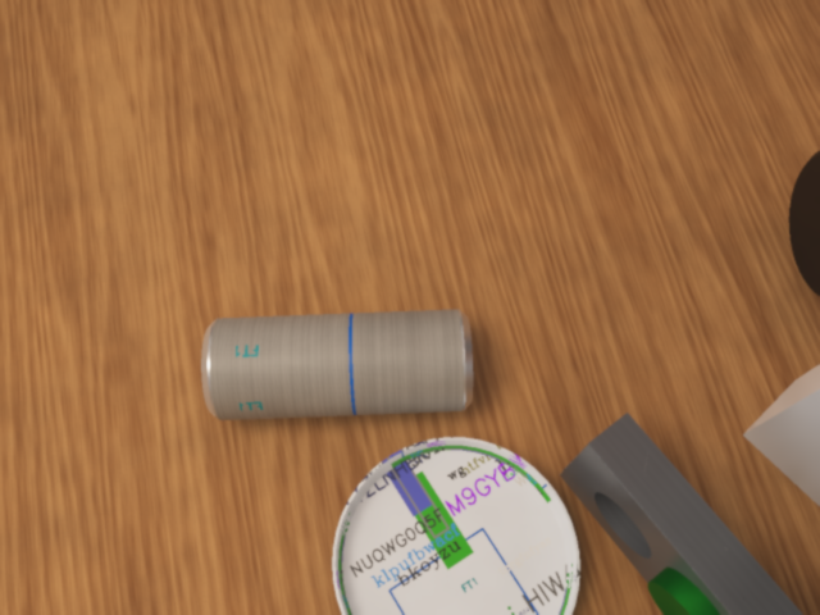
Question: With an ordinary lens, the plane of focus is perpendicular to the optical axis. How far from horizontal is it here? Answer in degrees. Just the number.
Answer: 21

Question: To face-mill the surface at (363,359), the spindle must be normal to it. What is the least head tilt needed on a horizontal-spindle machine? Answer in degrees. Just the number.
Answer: 77

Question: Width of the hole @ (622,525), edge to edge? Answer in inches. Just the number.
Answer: 1.5

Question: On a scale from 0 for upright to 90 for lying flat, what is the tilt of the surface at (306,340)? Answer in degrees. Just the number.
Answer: 79

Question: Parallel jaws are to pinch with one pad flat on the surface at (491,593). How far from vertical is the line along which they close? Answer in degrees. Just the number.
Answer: 0

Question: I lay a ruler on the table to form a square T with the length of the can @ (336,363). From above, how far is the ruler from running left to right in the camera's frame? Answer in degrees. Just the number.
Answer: 88

